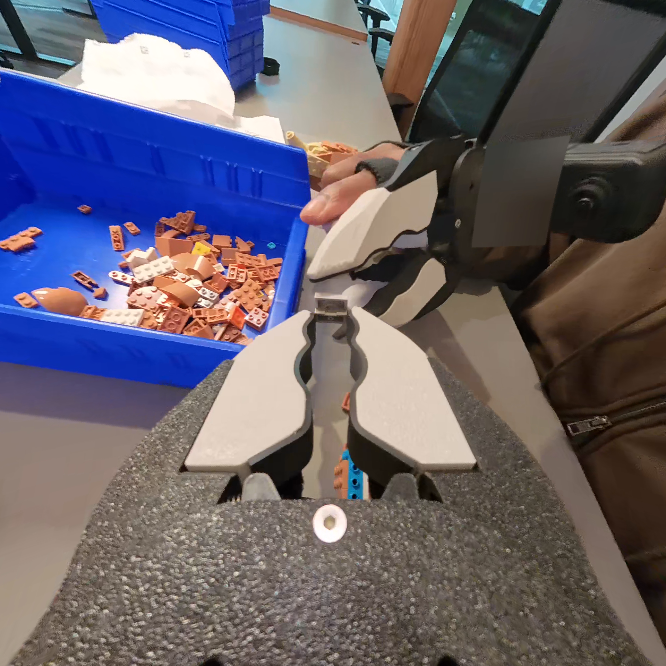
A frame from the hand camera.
What's the as-the-crow-flies distance from the surface at [488, 11] to the small grey brick seen at [331, 306]?
a) 672.1 cm b) 338.2 cm c) 170.2 cm d) 85.6 cm
c) 170.2 cm
Range to the surface at [522, 59]?
a) 39.1 cm b) 60.2 cm c) 92.6 cm d) 142.4 cm
b) 60.2 cm
Checking: how far is the surface at [251, 375] from my camera right now?
a) 14.7 cm b) 8.8 cm
b) 8.8 cm
distance from camera to the blue bin seen at [151, 172]?
a) 27.0 cm b) 13.5 cm
a) 27.0 cm
How far are the blue bin seen at [151, 172] and the surface at [251, 375] from each other?
a) 29.0 cm b) 14.5 cm
a) 29.0 cm
